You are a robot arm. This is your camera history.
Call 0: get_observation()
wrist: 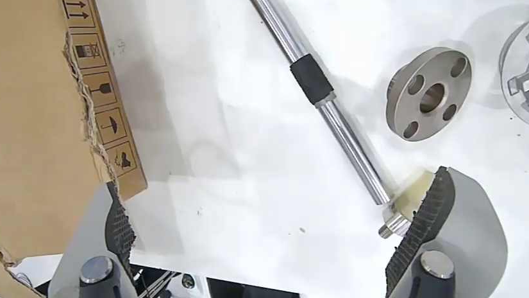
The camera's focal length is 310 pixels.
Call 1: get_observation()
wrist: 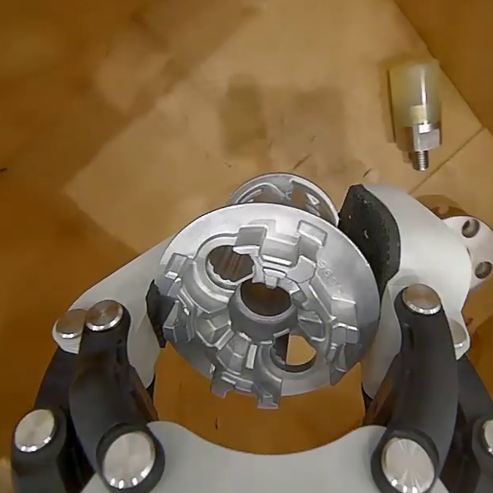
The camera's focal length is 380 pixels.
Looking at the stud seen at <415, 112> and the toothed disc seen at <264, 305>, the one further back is the stud.
